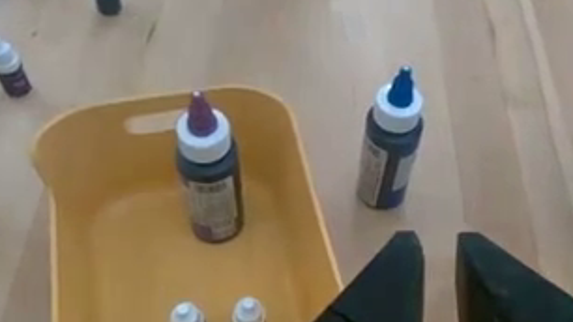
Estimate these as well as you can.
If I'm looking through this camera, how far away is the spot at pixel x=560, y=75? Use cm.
approx. 49.2 cm
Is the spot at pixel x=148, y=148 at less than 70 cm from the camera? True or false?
true
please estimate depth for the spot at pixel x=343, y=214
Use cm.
approx. 41.2 cm
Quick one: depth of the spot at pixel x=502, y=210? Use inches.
approx. 16.3 in
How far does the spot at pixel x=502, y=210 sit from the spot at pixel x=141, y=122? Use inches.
approx. 9.7 in
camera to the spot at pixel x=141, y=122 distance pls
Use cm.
approx. 37.2 cm
